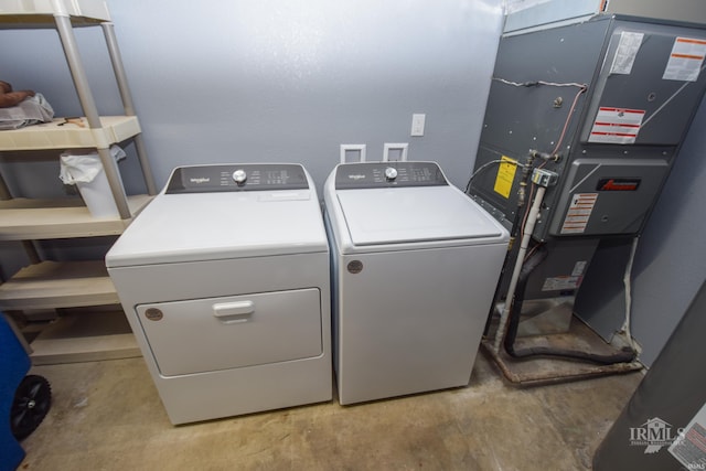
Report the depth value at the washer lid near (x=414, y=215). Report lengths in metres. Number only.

1.62

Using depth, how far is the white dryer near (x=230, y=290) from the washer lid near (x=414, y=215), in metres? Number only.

0.81

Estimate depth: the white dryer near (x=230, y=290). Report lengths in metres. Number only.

1.43

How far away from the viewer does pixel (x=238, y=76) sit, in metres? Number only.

1.90

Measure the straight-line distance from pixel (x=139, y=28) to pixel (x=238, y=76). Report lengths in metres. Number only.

0.47

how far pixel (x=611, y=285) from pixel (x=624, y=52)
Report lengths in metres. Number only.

1.33

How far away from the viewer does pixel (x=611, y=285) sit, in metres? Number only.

2.19

